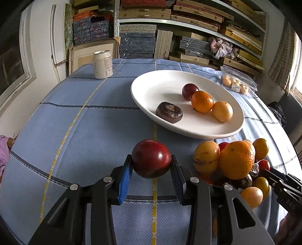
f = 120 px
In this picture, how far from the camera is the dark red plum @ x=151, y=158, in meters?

0.098 m

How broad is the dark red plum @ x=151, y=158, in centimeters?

3.8 cm

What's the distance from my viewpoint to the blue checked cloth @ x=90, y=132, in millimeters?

178 mm

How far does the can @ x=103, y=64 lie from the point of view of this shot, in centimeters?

29.0 cm

